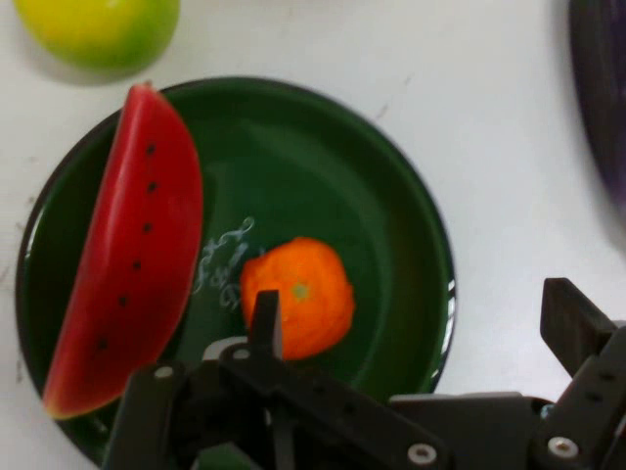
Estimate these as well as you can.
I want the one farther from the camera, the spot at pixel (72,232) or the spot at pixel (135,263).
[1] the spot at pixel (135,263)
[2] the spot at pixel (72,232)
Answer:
[2] the spot at pixel (72,232)
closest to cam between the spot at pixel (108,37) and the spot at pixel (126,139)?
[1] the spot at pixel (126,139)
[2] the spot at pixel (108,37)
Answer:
[1] the spot at pixel (126,139)
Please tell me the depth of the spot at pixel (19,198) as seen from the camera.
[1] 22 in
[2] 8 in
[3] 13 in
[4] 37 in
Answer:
[3] 13 in
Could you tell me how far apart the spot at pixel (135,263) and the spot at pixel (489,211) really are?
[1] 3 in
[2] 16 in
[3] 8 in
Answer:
[3] 8 in
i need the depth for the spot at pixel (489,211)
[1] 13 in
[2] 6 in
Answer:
[1] 13 in
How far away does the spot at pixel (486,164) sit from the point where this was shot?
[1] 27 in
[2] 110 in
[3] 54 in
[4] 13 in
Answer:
[4] 13 in
